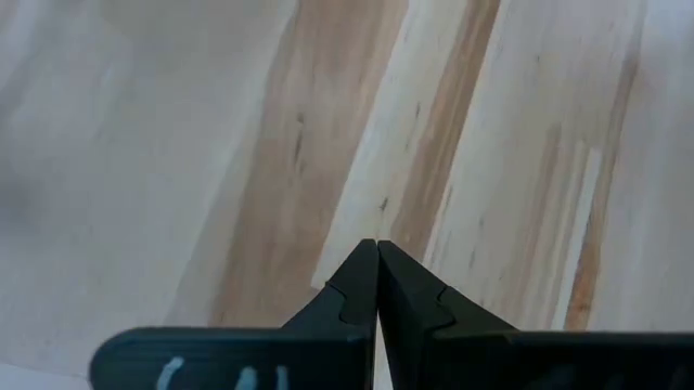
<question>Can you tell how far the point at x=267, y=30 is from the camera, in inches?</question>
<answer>I'd estimate 5.2 inches.</answer>
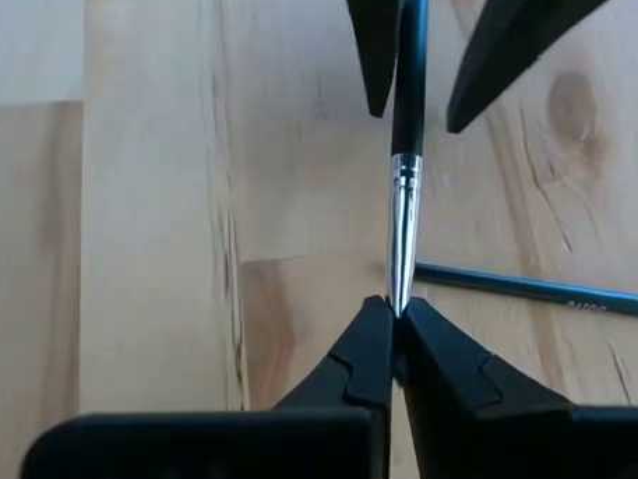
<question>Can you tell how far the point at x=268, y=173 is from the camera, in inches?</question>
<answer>I'd estimate 5.5 inches.</answer>
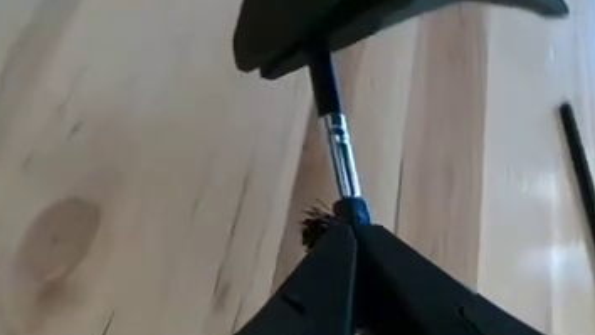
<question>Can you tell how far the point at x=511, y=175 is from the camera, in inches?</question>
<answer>I'd estimate 9.8 inches.</answer>
